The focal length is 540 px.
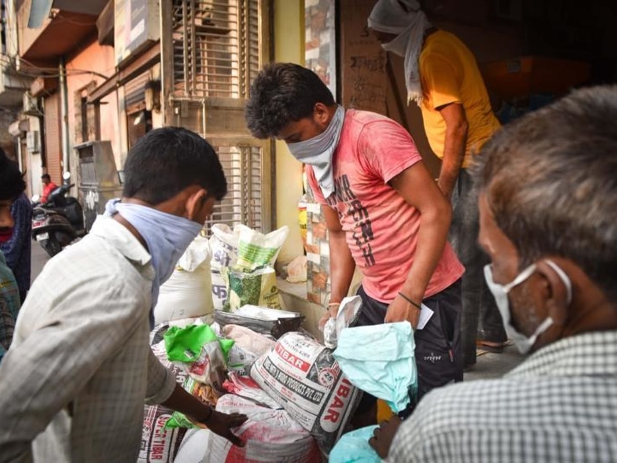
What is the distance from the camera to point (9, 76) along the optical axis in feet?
50.6

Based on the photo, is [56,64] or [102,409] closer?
[102,409]

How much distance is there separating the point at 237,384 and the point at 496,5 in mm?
3945

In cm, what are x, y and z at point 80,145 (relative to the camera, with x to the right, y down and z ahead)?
(-407, -153, 982)

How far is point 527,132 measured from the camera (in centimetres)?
75

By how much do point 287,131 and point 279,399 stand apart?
1245 millimetres

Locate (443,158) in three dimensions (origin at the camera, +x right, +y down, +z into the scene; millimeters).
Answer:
(754, -405, 3015)

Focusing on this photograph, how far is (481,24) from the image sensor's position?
4752mm

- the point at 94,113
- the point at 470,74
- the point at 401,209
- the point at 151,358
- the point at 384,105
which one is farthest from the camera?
the point at 94,113

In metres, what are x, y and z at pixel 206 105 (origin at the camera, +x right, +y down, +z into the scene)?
(-0.88, -1.09, 4.71)

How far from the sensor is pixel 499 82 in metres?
4.46

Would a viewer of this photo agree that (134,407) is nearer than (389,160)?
Yes

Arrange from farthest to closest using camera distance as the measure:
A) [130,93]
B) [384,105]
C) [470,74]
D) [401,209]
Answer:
1. [130,93]
2. [384,105]
3. [470,74]
4. [401,209]

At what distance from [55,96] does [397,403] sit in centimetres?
1588

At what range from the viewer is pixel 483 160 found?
0.84 metres

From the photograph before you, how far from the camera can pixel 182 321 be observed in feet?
12.5

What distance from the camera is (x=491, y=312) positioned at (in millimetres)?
3409

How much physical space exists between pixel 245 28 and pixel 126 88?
205 inches

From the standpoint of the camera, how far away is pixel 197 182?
4.90 ft

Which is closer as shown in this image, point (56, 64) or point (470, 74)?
point (470, 74)

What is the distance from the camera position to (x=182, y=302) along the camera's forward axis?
3992mm

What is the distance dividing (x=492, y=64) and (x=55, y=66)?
13.7 m

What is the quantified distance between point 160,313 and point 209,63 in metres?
2.52
